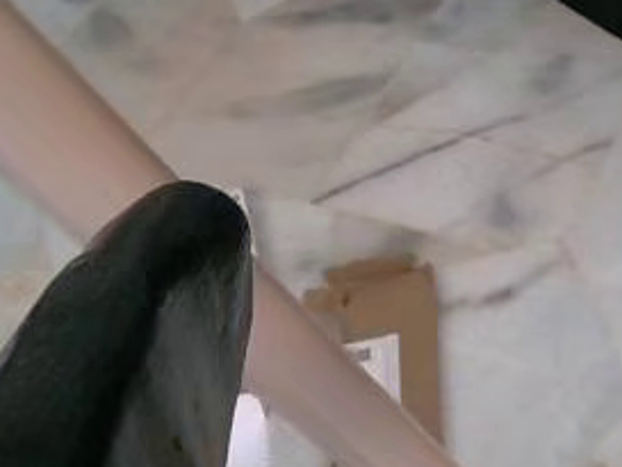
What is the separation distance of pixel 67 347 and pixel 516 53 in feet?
3.65

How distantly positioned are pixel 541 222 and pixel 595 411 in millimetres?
226

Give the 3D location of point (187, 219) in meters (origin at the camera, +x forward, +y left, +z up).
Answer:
(0.093, 0.012, 0.001)

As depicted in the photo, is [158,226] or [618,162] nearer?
[158,226]

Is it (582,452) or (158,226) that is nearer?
(158,226)

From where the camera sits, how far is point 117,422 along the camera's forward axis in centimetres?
6.6

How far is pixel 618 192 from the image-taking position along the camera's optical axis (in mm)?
937

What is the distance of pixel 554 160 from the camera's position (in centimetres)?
99.5

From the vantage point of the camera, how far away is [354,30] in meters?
1.26

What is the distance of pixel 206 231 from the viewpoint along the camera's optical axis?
0.305ft

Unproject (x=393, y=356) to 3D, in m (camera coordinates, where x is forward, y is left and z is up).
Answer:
(0.902, -0.082, -0.120)

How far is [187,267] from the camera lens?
0.08 meters

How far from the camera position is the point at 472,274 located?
943mm

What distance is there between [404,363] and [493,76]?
0.41 metres

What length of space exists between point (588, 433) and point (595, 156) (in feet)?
1.07

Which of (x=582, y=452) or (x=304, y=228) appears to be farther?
(x=304, y=228)

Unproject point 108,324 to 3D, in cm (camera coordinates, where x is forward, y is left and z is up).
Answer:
(7.1, 1.5, -0.7)

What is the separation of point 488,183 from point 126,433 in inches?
38.13

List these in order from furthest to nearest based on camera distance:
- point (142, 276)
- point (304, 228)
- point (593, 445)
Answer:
1. point (304, 228)
2. point (593, 445)
3. point (142, 276)

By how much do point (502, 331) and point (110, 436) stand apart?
2.802ft

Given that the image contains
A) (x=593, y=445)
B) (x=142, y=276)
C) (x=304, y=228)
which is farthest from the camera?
(x=304, y=228)

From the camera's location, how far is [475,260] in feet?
3.12

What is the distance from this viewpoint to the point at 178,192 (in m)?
0.11
